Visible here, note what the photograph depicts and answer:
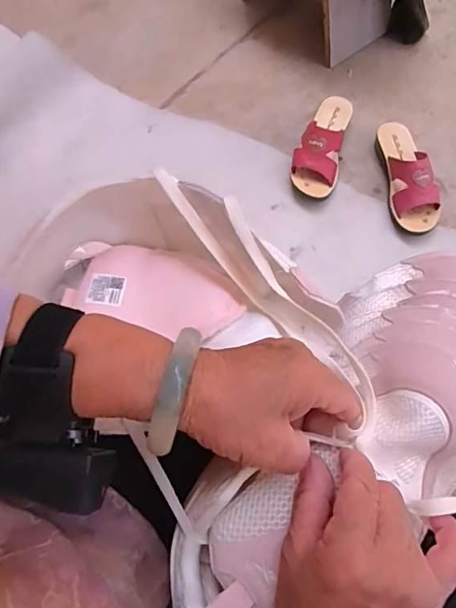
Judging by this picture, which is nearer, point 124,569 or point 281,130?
point 124,569

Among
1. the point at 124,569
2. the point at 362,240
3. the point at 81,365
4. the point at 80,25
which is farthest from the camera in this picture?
the point at 80,25

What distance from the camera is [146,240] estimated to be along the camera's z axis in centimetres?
37.0

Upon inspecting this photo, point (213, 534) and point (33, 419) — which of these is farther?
point (213, 534)

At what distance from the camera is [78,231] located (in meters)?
0.340

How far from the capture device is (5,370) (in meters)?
0.233

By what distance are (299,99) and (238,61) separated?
0.569 feet

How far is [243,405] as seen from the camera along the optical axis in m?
0.244

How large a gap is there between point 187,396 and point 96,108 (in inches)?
35.01

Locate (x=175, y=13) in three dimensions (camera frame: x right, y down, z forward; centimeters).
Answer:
(-12.1, -66.0, 103.6)

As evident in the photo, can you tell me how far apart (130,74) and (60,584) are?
3.259ft

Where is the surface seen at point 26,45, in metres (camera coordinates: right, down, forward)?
(-0.431, -0.552, 0.994)

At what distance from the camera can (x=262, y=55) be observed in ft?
3.212

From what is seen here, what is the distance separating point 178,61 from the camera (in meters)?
0.996

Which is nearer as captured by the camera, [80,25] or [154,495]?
[154,495]

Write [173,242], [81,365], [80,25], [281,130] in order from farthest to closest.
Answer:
[80,25], [281,130], [173,242], [81,365]

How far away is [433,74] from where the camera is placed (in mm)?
913

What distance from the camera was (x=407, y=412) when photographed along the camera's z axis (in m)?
0.299

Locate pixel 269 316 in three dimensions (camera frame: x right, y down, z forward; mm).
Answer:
(30, 8, 341)

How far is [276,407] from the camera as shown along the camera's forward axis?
0.819ft

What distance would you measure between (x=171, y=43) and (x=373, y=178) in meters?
0.544

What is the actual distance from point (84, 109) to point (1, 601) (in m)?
0.946

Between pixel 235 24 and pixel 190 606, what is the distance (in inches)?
42.74
